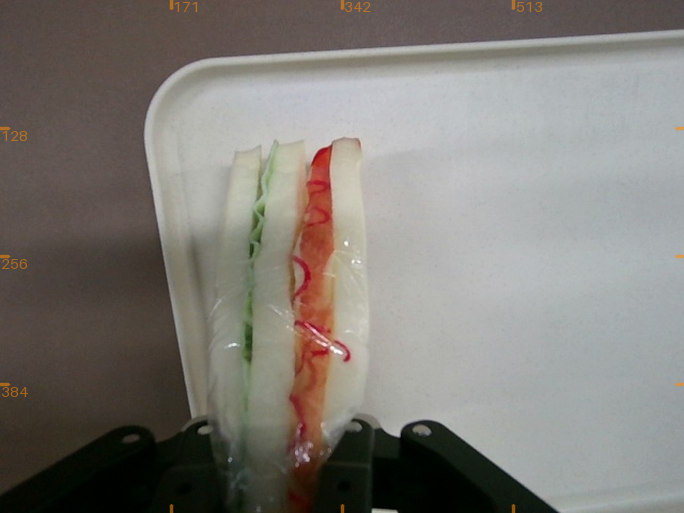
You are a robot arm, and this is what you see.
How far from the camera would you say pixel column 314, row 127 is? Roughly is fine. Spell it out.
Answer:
nineteen centimetres
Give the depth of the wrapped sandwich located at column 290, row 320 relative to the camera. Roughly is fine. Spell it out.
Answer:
thirteen centimetres
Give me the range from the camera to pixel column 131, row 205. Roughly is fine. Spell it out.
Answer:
nineteen centimetres
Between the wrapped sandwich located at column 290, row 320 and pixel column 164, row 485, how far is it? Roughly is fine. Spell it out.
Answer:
five centimetres
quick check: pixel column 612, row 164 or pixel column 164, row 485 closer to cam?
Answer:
pixel column 164, row 485
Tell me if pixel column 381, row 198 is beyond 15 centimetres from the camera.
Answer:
yes
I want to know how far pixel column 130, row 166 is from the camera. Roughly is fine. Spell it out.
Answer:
nineteen centimetres
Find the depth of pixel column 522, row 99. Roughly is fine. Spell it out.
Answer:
twenty centimetres
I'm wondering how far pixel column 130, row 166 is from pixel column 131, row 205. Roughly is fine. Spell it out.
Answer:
two centimetres
